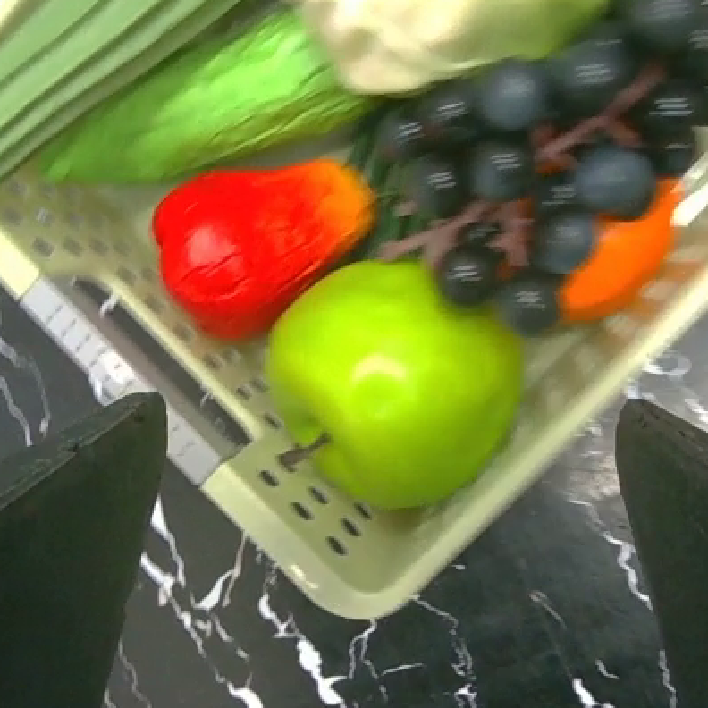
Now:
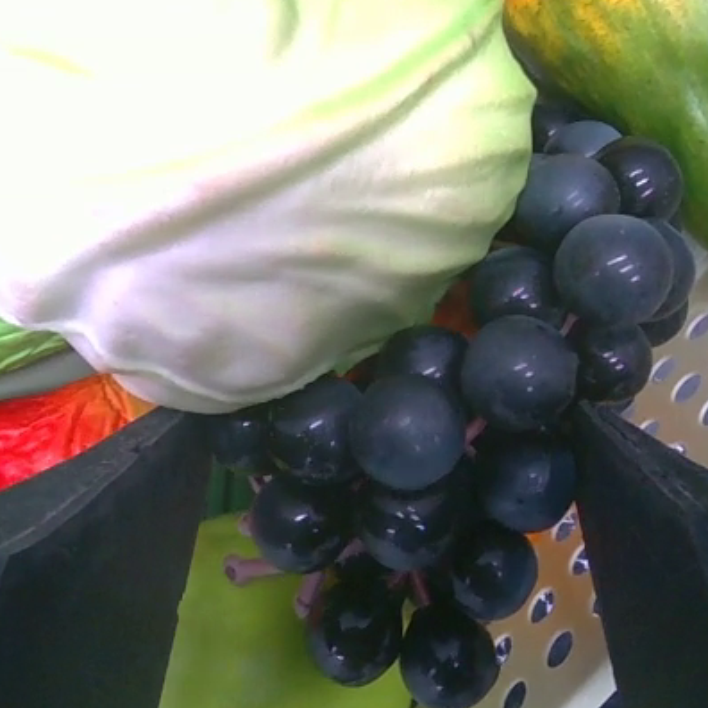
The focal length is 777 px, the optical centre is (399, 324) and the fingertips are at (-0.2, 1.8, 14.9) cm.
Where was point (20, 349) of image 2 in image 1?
[275, 124]
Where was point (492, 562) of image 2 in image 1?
[571, 233]
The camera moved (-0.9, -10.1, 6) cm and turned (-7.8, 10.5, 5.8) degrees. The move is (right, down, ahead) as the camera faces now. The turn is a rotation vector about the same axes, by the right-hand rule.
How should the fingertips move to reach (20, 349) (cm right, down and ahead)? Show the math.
Same point in image 1: (275, 124)
Lens distortion: small
With the camera's turn undone = (275, 124) rotated by (7.8, -10.5, -5.8) degrees = (85, 15)
Parallax in y = 15 - 349 = -334 px
Pixels from centre = 15 - 324 = -309 px
Depth = (focal length * move down - pixels from centre * move ahead) / parallax = (777 * (-10.1) - (-309) * 6) / (-334) = (-7847.7 - (-1854)) / (-334) = -5993.7 / (-334) = 17.9 cm
Right of the camera = (x - centre x) * depth / focal length = (20 - 399) * 17.9 / 777 = -8.7 cm
Down from the camera = (y - centre y) * depth / focal length = (349 - 324) * 17.9 / 777 = 0.6 cm
Offset = (right, down, depth) - fingertips = (-8.7, 0.6, 17.9) - (-0.2, 1.8, 14.9) = (-8.5, -1.2, 3.0) cm
Is that point where the fingertips would close? no
